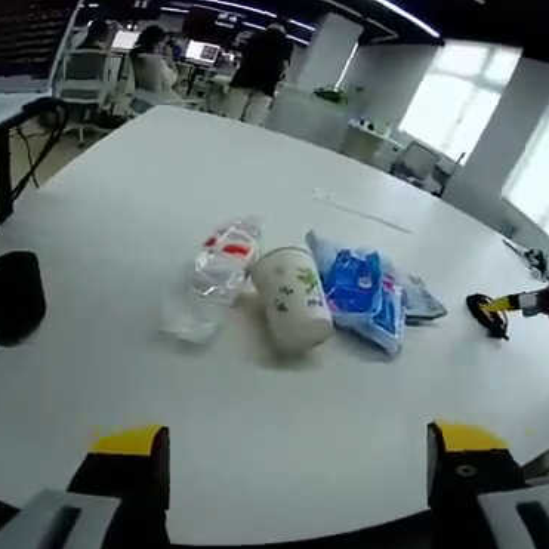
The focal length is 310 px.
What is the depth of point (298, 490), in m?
0.190
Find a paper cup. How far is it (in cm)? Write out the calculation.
Position in the image: (286, 280)
Opposite edges: (276, 251), (308, 348)
Size in the image = √((308 − 276)² + (348 − 251)²) = 102 px
Physical size ≈ 9.5 cm
Distance = focal length × physical size ÷ size in the image = 310 × 9.5 ÷ 102 = 28.9 cm
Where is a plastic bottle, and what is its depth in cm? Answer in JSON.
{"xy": [194, 308], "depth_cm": 26.2}
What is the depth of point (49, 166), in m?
1.673
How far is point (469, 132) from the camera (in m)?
2.934
